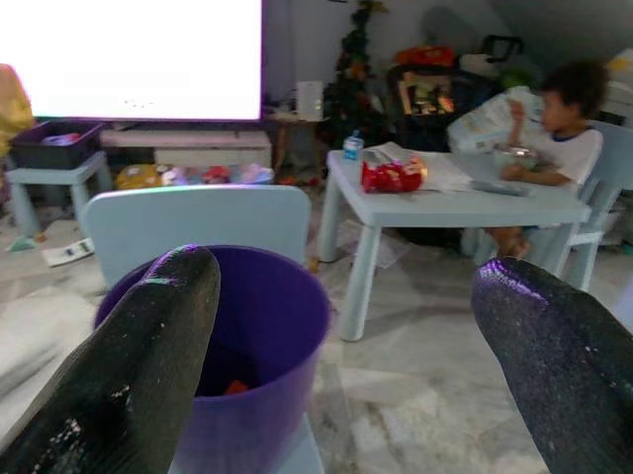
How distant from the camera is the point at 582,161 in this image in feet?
4.245

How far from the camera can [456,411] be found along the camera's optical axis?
1.049 metres

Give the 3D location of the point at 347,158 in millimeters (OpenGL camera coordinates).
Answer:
(103, 255, -1339)

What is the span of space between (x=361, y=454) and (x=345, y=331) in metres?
0.360

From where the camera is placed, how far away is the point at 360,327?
1213 millimetres

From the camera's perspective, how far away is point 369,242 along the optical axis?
1.074m

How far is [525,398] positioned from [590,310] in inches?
0.90

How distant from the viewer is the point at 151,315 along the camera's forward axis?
0.068 meters

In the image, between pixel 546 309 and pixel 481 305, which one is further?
pixel 481 305

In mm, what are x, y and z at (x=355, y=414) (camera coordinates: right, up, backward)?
(99, -458, -1019)

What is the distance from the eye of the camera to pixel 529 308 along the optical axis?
79mm

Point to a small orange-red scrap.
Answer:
(235, 387)

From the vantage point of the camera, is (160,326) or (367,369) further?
(367,369)

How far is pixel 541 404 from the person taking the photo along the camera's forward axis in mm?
76

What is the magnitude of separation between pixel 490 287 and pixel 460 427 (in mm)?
1084

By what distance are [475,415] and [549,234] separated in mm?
619

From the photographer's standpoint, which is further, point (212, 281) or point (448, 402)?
point (448, 402)

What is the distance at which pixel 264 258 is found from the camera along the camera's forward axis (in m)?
0.591
